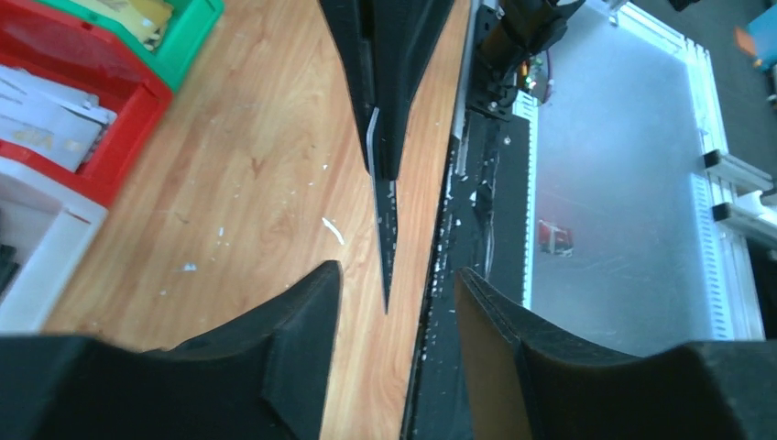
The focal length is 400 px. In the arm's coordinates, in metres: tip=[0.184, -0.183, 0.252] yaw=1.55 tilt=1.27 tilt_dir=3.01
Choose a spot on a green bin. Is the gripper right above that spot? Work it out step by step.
Green bin: at (173, 71)
Spot straight below the gripper: (301, 334)
Gap right in the picture ≈ -0.147 m
Gap up in the picture ≈ 0.216 m
Picture right, in the arm's axes = (cos(yaw), sin(yaw)) = (cos(1.55), sin(1.55)) = (0.021, 1.000)
Picture up, in the arm's axes = (-sin(yaw), cos(yaw)) = (-1.000, 0.021)
Move = gap right × picture right + gap up × picture up = -0.147 × (0.021, 1.000) + 0.216 × (-1.000, 0.021) = (-0.219, -0.142) m
Target = tip + move = (0.184, -0.183) + (-0.219, -0.142) = (-0.035, -0.325) m
Distance to move = √((-0.219)² + (-0.142)²) = 0.261 m
Lined up (within 0.02 m)? 0.261 ≥ 0.02, so no
